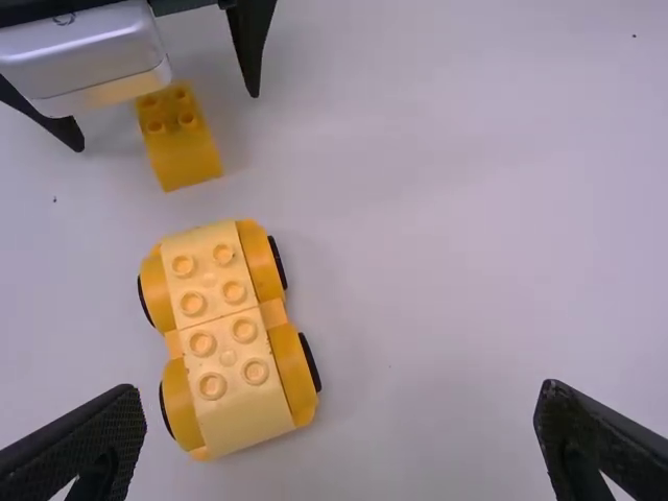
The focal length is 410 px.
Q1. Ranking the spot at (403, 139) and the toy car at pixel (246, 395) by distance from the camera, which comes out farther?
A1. the spot at (403, 139)

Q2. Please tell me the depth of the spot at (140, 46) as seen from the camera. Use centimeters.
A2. 11.6 cm

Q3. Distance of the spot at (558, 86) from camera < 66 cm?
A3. yes

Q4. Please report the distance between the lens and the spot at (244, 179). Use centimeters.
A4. 22.3 cm

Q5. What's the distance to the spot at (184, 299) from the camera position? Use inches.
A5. 6.1 in

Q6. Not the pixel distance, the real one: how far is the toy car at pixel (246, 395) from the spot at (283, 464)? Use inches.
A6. 1.9 in

